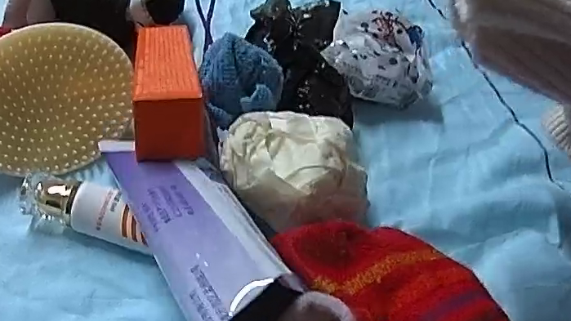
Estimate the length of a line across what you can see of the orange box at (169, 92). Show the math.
Actual size ≈ 2.1 cm
Opposite edges: (132, 94), (202, 91)
Apparent size = √((202 - 132)² + (94 - 91)²) = 70 px
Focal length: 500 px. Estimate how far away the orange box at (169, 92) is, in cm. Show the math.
Depth = focal length · actual size / apparent size = 500 · 2.1 / 70 = 15.0 cm
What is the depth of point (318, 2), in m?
0.223
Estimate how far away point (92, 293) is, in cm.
16.1
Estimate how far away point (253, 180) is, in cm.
15.6
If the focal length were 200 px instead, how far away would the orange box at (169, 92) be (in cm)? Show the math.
Depth = focal length · actual size / apparent size = 200 · 2.1 / 70 = 6.0 cm
